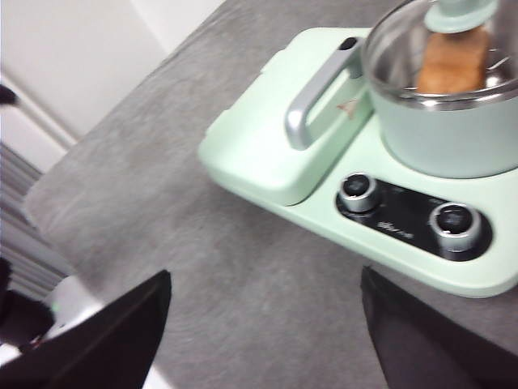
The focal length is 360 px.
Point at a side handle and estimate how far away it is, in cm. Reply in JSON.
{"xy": [346, 57], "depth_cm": 36.6}
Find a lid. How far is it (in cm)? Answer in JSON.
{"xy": [392, 52], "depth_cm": 32.0}
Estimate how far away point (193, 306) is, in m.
0.419
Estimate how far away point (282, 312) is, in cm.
36.9
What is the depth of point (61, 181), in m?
0.735
